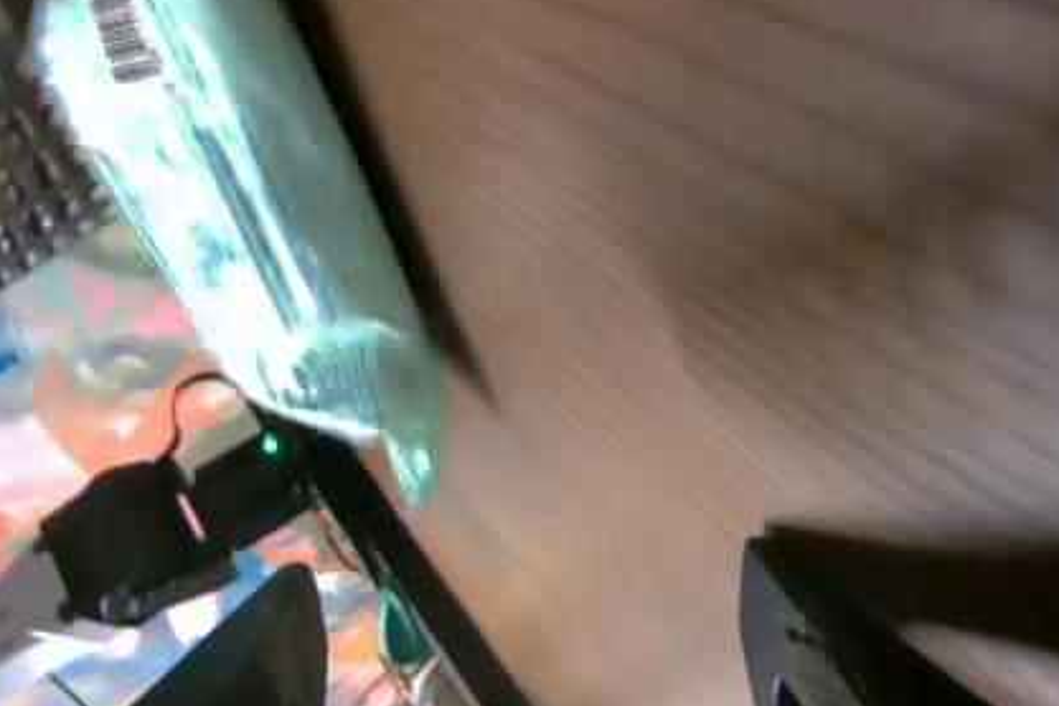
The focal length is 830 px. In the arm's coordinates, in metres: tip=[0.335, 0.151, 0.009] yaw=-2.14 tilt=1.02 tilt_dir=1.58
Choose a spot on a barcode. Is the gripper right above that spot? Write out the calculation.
Barcode: pixel (125, 29)
Spot straight below the gripper: (682, 493)
Offset right in the picture ≈ -0.095 m
Offset up in the picture ≈ 0.027 m
Picture right, in the arm's axes = (cos(yaw), sin(yaw)) = (cos(-2.14), sin(-2.14)) = (-0.539, -0.842)
Picture up, in the arm's axes = (-sin(yaw), cos(yaw)) = (0.842, -0.539)
Move = offset right × picture right + offset up × picture up = -0.095 × (-0.539, -0.842) + 0.027 × (0.842, -0.539) = (0.074, 0.065) m
New position = tip + move = (0.335, 0.151) + (0.074, 0.065) = (0.409, 0.216) m
Length of the move = √(0.074² + 0.065²) = 0.098 m
Lined up (within 0.02 m)? 0.098 ≥ 0.02, so no
